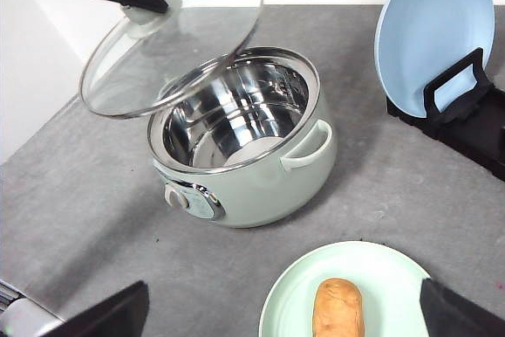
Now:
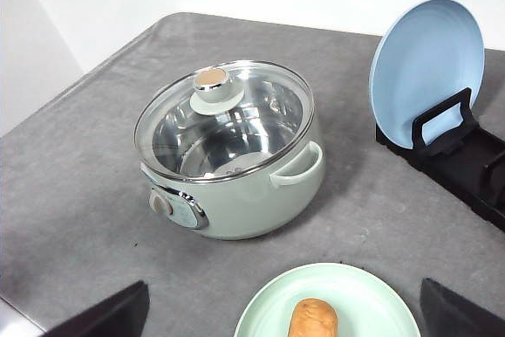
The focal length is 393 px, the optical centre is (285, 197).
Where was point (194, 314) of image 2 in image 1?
[219, 303]
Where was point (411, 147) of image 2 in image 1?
[424, 115]
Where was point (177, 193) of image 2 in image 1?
[191, 185]
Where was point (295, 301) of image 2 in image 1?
[317, 282]
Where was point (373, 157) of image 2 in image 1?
[386, 130]
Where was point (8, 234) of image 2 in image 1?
[35, 241]
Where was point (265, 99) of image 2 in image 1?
[270, 83]
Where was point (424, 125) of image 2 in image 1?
[436, 91]
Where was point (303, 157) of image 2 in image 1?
[312, 137]
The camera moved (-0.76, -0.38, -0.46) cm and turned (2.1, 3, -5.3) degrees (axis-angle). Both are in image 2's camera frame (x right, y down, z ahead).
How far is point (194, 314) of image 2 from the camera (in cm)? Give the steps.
Same point in image 1: (219, 303)
Lens distortion: small
Without the rotation = (219, 303) rotated by (-2.1, -3, 5.3) degrees = (186, 312)
Disparity in x = 186 − 194 = -8 px, too small to triangulate
Depth by eye ≈ 49.0 cm
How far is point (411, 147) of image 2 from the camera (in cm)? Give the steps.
Same point in image 1: (424, 115)
Lens distortion: small
Without the rotation = (424, 115) rotated by (-2.1, -3, 5.3) degrees = (407, 143)
Disparity in x = 407 − 411 = -4 px, too small to triangulate
Depth by eye ≈ 56.9 cm
